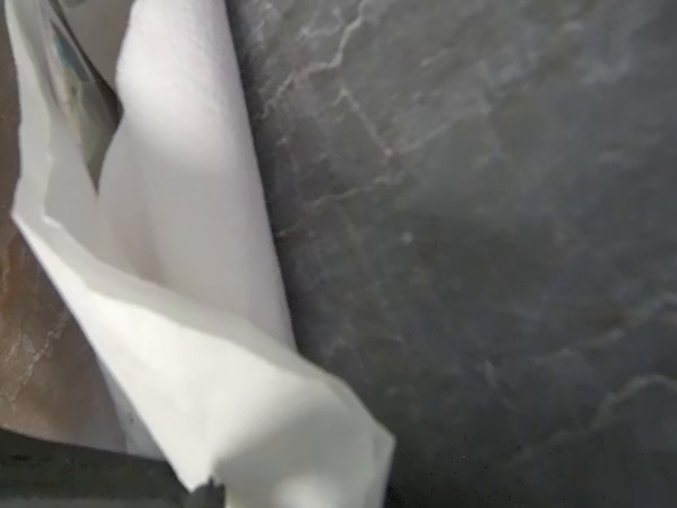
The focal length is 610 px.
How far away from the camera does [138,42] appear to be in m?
0.099

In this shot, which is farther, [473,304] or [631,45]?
[473,304]

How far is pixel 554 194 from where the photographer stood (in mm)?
75

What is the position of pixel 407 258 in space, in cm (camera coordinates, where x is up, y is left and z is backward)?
(0.0, -1.0, -9.1)

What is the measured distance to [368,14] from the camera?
86mm

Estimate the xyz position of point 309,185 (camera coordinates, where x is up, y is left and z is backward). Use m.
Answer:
(0.011, 0.005, -0.101)

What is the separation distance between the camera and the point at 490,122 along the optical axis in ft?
0.255

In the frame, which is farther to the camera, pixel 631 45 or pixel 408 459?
pixel 408 459

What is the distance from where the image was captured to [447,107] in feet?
0.266

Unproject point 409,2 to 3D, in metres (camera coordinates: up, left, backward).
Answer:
(0.033, -0.010, -0.081)

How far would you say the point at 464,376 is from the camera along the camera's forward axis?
0.294 ft

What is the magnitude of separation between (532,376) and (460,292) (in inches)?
0.52

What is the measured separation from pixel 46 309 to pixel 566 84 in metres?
0.170

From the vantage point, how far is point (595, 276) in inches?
2.92

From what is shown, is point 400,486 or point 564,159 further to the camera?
point 400,486

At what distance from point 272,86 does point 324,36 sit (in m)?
0.014

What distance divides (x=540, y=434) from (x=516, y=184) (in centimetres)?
3.0

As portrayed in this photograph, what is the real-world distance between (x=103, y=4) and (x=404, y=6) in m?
0.064

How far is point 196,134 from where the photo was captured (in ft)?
0.326

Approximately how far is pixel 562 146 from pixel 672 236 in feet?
0.047

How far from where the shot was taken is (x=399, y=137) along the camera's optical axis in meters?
0.087
